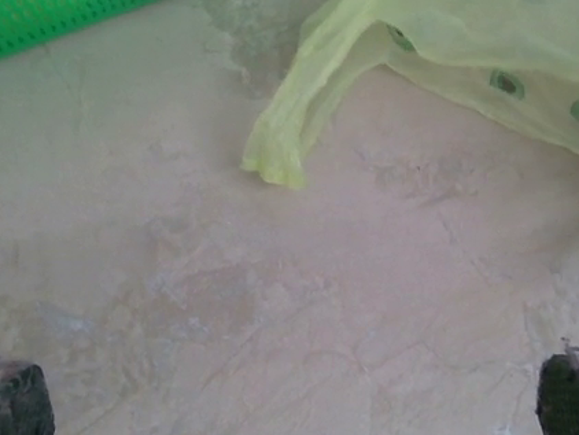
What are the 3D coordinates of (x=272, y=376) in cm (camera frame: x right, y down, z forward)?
(-1.0, 9.1, 31.0)

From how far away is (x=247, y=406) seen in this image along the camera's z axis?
0.300 m

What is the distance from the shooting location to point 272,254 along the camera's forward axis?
339 mm

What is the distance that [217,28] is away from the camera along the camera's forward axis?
0.402 metres

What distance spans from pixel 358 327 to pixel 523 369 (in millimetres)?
113

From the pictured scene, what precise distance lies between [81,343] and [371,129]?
0.799ft

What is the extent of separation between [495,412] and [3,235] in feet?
1.028

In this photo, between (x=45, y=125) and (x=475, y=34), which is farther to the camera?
(x=475, y=34)

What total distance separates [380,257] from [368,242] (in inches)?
0.50

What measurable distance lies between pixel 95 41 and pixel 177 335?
216 millimetres

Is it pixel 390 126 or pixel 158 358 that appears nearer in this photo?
pixel 158 358

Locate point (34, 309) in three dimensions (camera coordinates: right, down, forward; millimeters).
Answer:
(-140, 51, 294)

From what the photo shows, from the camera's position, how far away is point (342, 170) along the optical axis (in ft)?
1.234

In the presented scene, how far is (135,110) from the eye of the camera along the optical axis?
358 mm

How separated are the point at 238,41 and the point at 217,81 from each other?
42mm

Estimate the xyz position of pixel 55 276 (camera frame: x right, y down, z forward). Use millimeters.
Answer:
(-133, 34, 304)

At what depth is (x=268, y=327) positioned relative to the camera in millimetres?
321

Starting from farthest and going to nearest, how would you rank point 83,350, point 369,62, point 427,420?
point 369,62 → point 427,420 → point 83,350

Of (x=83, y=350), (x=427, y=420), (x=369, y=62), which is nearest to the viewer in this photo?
(x=83, y=350)

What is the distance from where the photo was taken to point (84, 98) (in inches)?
13.92

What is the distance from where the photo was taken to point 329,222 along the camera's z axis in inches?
14.08

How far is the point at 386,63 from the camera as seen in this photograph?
1.398 feet

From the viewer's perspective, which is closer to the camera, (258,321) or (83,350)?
(83,350)
